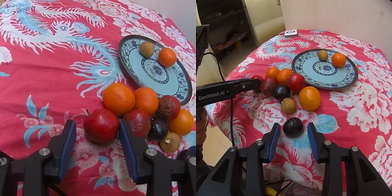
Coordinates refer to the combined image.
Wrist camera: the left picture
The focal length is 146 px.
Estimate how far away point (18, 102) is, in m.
0.127
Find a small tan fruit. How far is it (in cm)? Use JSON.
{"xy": [147, 48], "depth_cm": 22.3}
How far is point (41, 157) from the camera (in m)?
0.071
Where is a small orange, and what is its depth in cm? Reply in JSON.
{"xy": [167, 57], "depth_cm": 22.5}
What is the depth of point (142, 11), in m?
0.423
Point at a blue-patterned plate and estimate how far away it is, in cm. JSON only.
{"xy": [174, 83], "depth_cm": 22.4}
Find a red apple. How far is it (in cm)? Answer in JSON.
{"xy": [101, 129], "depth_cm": 11.2}
